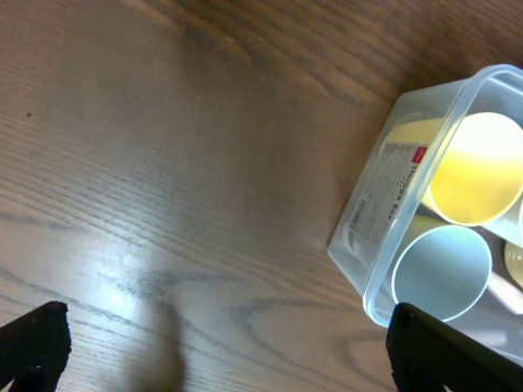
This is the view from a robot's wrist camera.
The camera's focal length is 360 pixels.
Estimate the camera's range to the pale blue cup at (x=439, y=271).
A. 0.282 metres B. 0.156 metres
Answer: A
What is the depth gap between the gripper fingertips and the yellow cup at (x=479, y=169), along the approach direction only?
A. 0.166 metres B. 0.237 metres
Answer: A
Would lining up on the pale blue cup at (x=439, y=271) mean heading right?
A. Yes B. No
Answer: A
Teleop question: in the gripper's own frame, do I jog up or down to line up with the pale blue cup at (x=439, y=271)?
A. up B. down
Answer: B
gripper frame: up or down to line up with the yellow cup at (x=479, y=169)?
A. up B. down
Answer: B
